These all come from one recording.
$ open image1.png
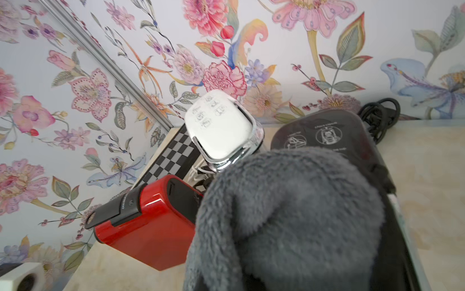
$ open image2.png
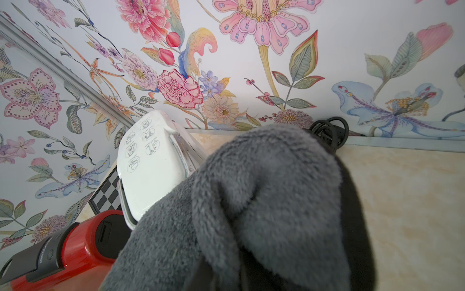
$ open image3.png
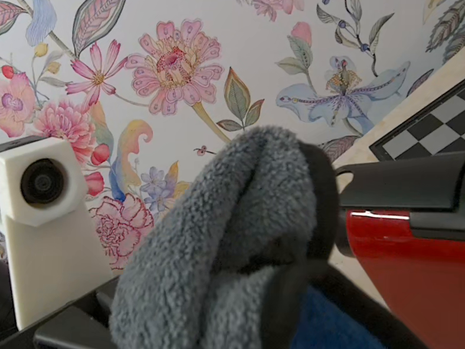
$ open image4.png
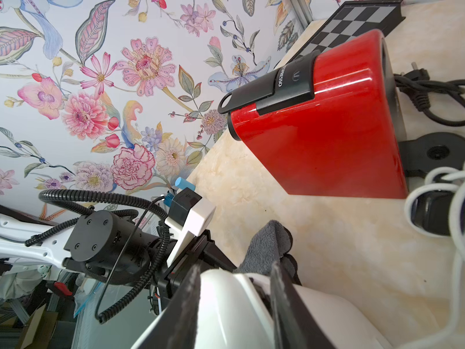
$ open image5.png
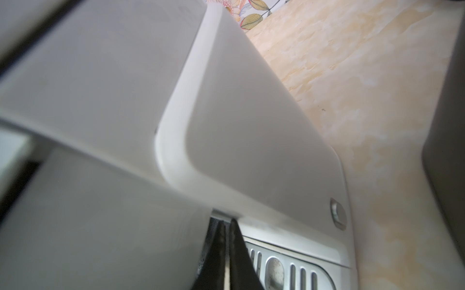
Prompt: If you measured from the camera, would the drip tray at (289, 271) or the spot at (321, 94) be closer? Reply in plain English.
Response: Out of the drip tray at (289, 271) and the spot at (321, 94), closest to the camera is the drip tray at (289, 271).

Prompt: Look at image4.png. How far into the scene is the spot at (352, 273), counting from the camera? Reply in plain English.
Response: In camera coordinates, the spot at (352, 273) has a depth of 264 mm.

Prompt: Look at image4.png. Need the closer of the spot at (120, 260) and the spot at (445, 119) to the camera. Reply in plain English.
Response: Looking at the spot at (120, 260) and the spot at (445, 119), what sits nearer the lens is the spot at (120, 260).

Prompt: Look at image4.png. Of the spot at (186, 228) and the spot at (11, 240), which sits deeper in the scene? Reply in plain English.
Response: As for the spot at (186, 228) and the spot at (11, 240), the farther away is the spot at (11, 240).

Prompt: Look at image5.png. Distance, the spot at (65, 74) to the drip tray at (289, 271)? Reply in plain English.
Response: As the crow flies, the spot at (65, 74) to the drip tray at (289, 271) is 193 mm.

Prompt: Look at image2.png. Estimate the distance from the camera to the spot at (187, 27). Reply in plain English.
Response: Looking through the camera, the spot at (187, 27) is about 295 mm away.

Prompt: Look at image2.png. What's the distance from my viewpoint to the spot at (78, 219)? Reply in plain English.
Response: The image puts the spot at (78, 219) at a depth of 591 mm.

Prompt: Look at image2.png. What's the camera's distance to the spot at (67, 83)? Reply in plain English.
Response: The distance from the camera to the spot at (67, 83) is 599 mm.

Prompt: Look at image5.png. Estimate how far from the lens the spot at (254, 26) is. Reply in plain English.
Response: From where the picture was taken, the spot at (254, 26) is about 449 mm away.

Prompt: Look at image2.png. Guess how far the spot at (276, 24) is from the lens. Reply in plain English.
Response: The camera's distance to the spot at (276, 24) comes out to 242 mm.

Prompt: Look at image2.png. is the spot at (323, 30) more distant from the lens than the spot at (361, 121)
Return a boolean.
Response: false

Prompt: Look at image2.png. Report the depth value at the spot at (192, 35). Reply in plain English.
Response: The range from the camera to the spot at (192, 35) is 303 mm.

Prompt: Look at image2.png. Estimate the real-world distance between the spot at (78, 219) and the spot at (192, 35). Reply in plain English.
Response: distance from the spot at (78, 219) to the spot at (192, 35) is roughly 718 mm

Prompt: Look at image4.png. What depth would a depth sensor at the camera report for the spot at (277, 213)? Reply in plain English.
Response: The camera sees the spot at (277, 213) at a depth of 387 mm.

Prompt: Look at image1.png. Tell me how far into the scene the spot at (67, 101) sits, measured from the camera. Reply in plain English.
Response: The spot at (67, 101) is at a depth of 633 mm.

